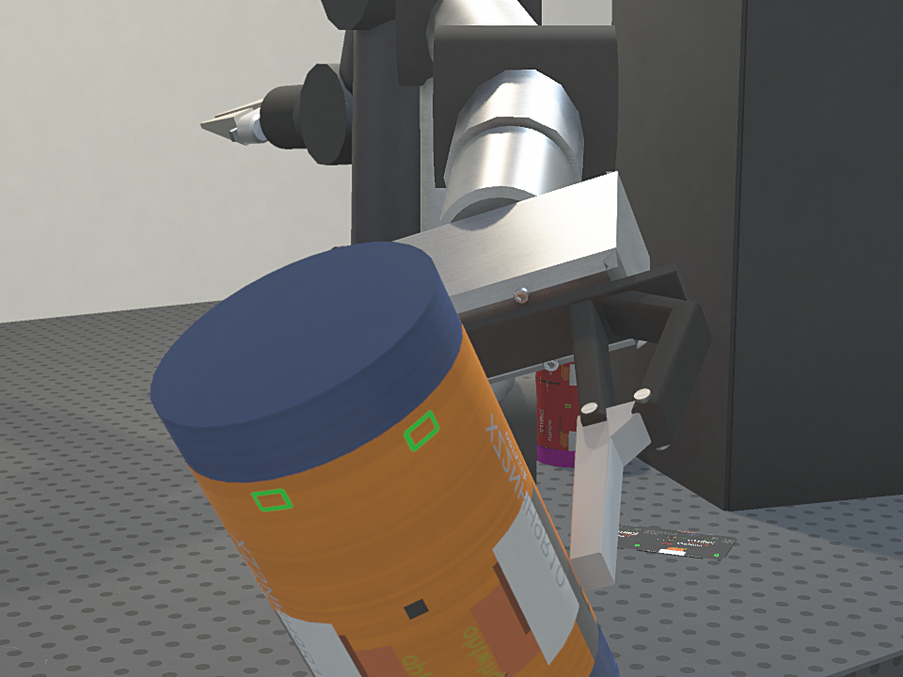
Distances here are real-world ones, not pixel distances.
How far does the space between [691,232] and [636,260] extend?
71.2 cm

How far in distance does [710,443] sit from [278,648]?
43.2cm

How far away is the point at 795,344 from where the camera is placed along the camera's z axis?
114.5 centimetres

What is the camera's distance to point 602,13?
415.8 cm

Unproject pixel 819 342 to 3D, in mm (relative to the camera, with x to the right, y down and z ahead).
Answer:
(287, 3, 1151)

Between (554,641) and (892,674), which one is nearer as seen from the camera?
(554,641)

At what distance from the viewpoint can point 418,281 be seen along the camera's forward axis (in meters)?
0.319

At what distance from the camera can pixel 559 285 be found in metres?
0.459

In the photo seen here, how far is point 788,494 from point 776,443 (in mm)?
44

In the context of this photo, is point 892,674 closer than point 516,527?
No

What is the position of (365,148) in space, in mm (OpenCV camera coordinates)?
(-68, -150, 1162)

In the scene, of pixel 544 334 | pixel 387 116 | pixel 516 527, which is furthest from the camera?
pixel 387 116

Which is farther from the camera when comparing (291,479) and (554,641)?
(554,641)

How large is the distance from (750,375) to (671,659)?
12.91 inches

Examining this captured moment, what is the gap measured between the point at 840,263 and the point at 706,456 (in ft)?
0.603

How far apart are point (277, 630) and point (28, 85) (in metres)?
2.634

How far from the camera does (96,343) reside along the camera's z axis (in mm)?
1835

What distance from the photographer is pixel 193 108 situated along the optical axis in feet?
11.560

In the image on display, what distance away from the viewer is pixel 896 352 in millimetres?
1174

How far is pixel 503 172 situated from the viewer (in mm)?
524

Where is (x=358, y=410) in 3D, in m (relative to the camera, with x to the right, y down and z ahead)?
(-0.019, 0.015, 0.298)

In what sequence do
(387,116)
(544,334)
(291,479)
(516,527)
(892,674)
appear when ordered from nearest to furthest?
(291,479), (516,527), (544,334), (892,674), (387,116)

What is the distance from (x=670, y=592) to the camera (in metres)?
0.980
